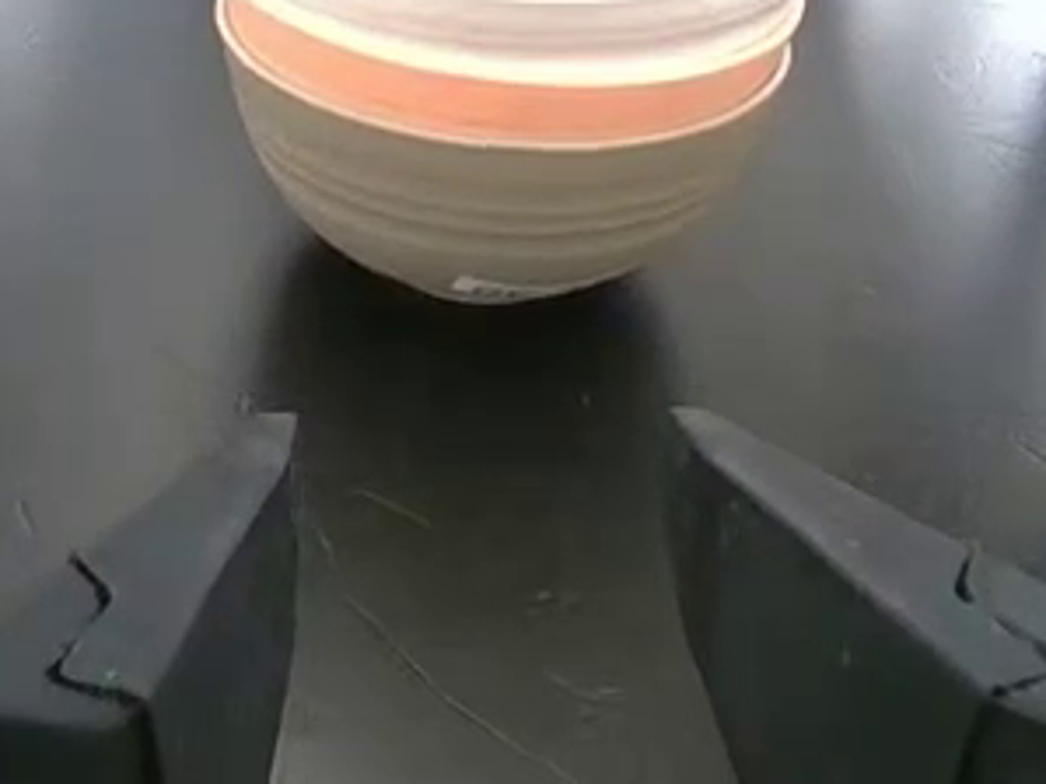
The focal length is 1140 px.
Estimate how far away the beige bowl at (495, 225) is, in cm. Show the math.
True size ≈ 11.0 cm
Edge pixels: (260, 155), (717, 192)
Size in the image = √((717 - 260)² + (192 - 155)²) = 458 px
Depth = focal length · true size / size in the image = 1140 · 11.0 / 458 = 27.4 cm
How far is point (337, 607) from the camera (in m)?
0.241
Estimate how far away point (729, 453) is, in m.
0.094
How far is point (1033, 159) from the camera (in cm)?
40.5
